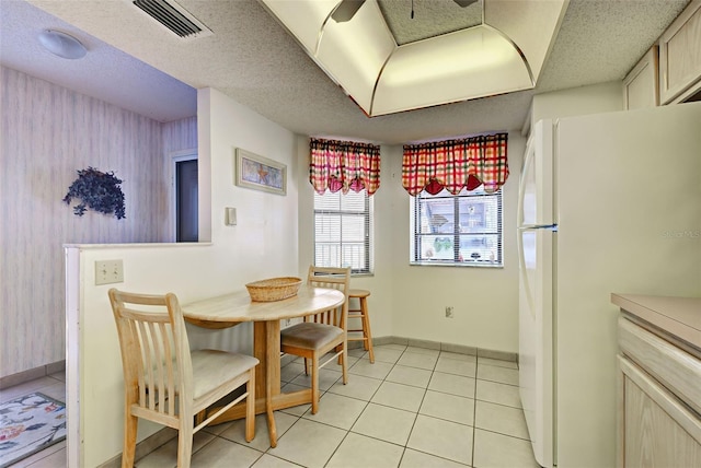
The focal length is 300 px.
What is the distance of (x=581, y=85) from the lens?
2.11 m

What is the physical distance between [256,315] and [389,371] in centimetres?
161

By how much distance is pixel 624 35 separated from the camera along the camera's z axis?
5.15ft

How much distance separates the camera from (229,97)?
234cm

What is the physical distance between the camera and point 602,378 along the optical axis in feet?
4.40

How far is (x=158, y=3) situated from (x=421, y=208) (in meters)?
2.80

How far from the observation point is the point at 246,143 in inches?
100

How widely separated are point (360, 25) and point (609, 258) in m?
1.71

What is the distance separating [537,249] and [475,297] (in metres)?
1.80

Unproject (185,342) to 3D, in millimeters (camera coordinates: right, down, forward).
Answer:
(-747, 494, 1363)

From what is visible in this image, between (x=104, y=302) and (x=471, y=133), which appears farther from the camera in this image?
(x=471, y=133)

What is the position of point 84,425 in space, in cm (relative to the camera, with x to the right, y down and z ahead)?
(-130, 94, 147)

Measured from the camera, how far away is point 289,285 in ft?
6.78

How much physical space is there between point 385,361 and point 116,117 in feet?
11.9

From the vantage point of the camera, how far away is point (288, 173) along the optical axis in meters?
3.09

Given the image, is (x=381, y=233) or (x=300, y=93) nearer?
(x=300, y=93)

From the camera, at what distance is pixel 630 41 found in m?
1.61

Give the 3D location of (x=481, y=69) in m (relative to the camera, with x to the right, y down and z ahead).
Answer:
(0.83, -1.05, 1.91)

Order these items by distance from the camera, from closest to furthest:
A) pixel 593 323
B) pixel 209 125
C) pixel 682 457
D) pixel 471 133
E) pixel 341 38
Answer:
pixel 682 457 < pixel 593 323 < pixel 341 38 < pixel 209 125 < pixel 471 133

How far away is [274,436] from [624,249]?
6.70 feet

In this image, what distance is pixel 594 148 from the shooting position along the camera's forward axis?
1344 mm

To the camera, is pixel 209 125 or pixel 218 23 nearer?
pixel 218 23

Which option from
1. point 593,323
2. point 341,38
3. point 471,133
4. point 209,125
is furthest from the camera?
point 471,133
